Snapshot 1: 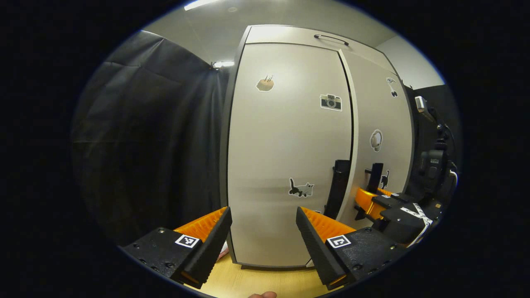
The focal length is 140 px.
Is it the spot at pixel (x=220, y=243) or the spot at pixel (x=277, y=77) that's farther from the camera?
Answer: The spot at pixel (x=277, y=77).
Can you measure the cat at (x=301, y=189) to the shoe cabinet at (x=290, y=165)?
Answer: 0.059 m.
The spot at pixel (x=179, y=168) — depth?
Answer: 0.587 m.
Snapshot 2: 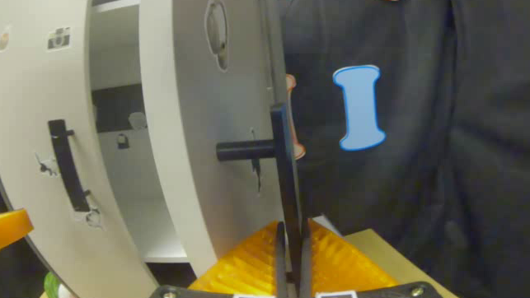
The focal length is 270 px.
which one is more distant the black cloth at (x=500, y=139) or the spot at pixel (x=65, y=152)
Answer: The black cloth at (x=500, y=139).
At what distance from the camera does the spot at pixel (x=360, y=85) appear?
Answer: 0.724 m.
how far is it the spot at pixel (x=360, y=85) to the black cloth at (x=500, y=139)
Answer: 0.494 m.
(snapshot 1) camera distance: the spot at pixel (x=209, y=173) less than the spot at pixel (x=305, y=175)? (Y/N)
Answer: N.
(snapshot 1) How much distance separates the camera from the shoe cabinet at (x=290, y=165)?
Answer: 0.232 m.
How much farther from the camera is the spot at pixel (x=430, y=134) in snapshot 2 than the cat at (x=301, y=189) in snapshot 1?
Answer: 0.521 m.
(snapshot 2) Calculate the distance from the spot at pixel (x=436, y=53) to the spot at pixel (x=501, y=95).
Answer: 0.260 m.
